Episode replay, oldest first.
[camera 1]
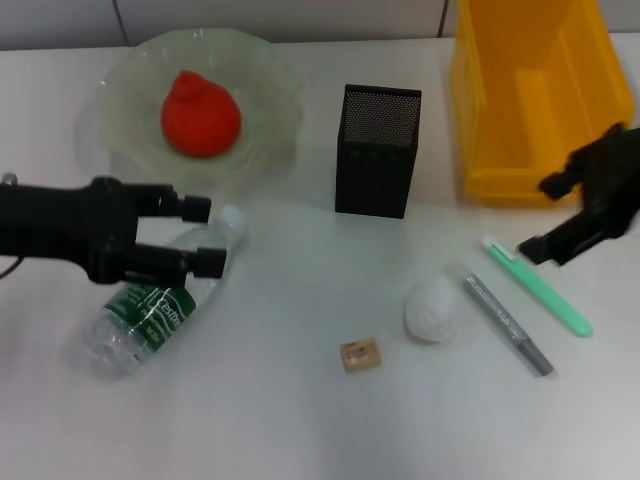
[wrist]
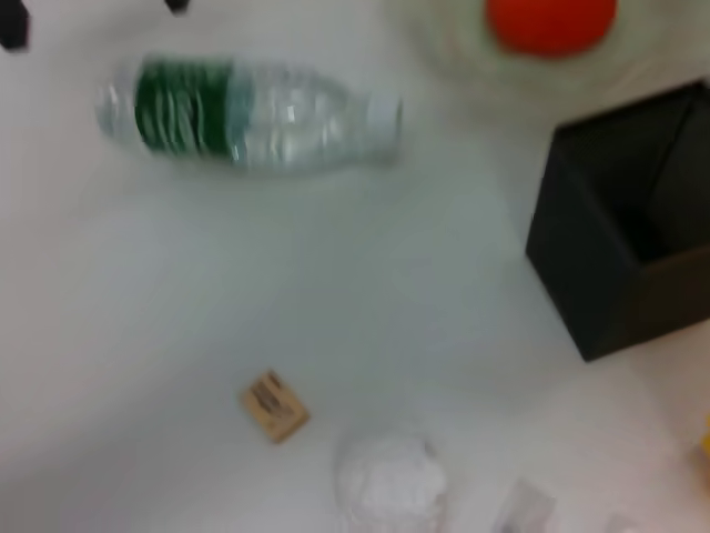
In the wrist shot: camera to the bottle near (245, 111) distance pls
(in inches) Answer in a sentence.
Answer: That's 16.5 inches.
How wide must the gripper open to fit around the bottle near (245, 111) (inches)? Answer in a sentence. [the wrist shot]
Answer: It's about 2.8 inches across.
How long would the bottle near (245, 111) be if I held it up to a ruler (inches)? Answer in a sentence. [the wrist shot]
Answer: I'd put the bottle near (245, 111) at 7.8 inches.
